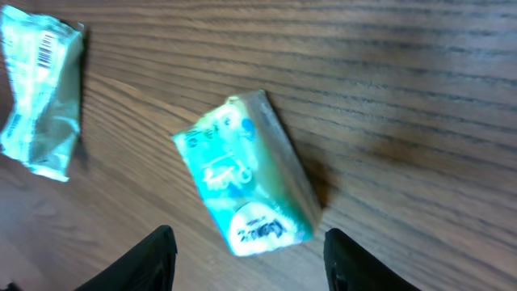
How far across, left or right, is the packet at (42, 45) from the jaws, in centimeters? left 15.5 centimeters
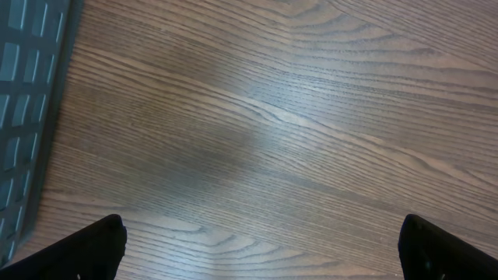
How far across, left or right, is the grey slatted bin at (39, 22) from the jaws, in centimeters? left 15.9 centimeters
